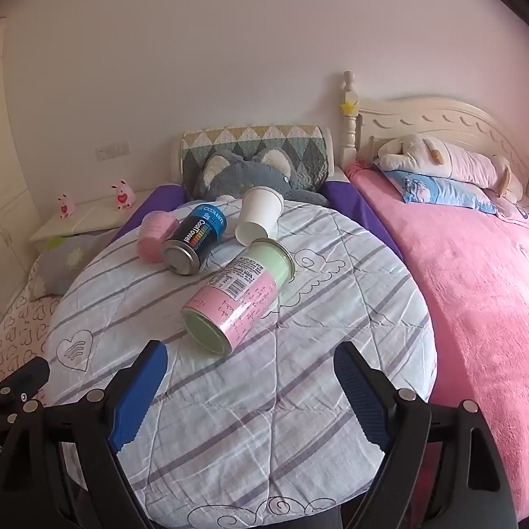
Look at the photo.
Operator: Which is closer to where the photo was taken from, the pink cup at pixel x=153, y=240 or the striped quilt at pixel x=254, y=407? Tell me briefly.
Robot: The striped quilt is closer.
Operator: Could you tell me the width of the dark can, in inches? Tell me briefly.
Robot: About 2.3 inches, judging by the image.
Operator: Between the white paper cup at pixel x=260, y=215 and the pink cup at pixel x=153, y=240, what's the distance, in inches? Tell me briefly.
Robot: About 6.6 inches, straight-line.
Operator: What's the z-distance of the dark can from the camera, in inches? Tell me briefly.
Robot: It's roughly 13.0 inches from the lens.
